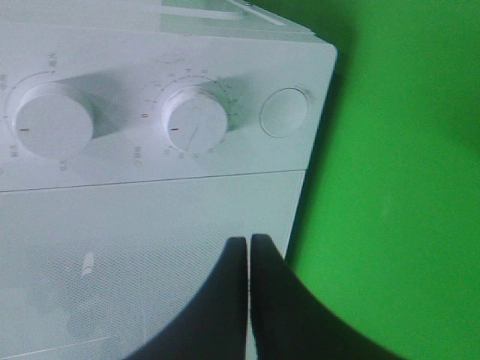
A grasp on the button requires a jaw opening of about three centimetres.
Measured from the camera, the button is twenty-four centimetres away.
